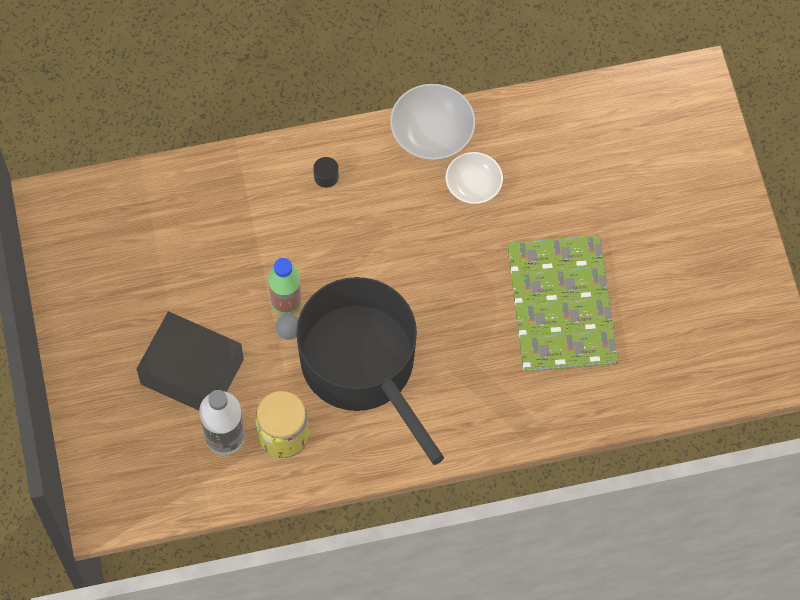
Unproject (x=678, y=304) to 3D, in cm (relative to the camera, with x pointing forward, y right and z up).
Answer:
(374.3, 48.1, -0.8)

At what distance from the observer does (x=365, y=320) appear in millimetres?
3720

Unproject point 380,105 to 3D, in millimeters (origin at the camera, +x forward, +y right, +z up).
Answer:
(4594, -41, 413)

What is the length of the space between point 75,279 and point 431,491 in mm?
910

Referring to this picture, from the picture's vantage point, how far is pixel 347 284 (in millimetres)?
3647

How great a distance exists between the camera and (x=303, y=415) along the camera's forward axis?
3.541m

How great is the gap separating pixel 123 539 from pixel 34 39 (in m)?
1.475

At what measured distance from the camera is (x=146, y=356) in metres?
3.612

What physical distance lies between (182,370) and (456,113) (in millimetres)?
697

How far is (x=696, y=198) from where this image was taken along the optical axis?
382.1 centimetres

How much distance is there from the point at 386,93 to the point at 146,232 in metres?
0.975

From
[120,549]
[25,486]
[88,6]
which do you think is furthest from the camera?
[88,6]

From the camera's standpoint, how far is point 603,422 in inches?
144.02

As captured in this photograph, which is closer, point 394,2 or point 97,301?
point 97,301

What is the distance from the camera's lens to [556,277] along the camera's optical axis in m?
3.745

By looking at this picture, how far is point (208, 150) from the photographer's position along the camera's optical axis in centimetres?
384.6

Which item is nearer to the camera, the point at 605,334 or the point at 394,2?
the point at 605,334
